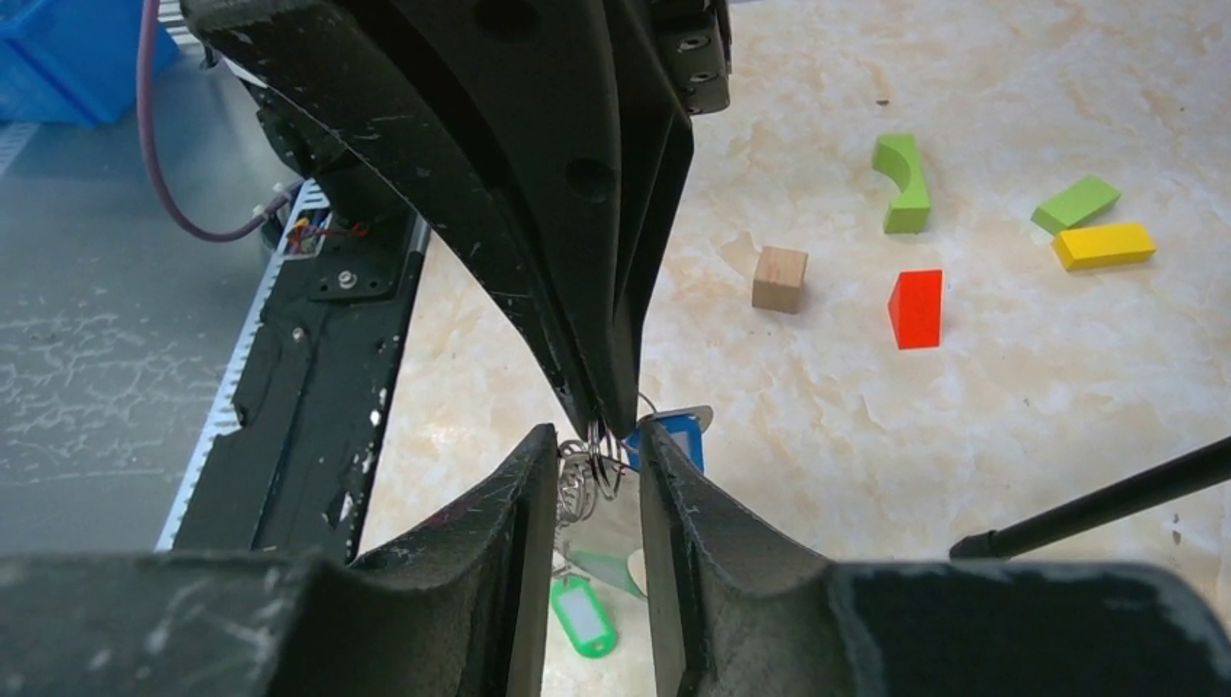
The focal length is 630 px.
Which would a vertical shutter slit moving right-to-left across the frame expose first, the wooden cube at (784, 262) or the yellow block at (1109, 246)?

the yellow block

Of two statements, 'the red block at (921, 283) is left of the centre' and 'the red block at (921, 283) is right of the centre', which is true, the second or the first?

the second

Does moving the red block at (921, 283) to the image centre require decreasing its x-coordinate?

yes

Making a two-panel strip of the yellow block at (1109, 246) and the wooden cube at (784, 262) arranged as they are in the photo, which panel goes on the left, the wooden cube at (784, 262) or the yellow block at (1109, 246)?

the wooden cube

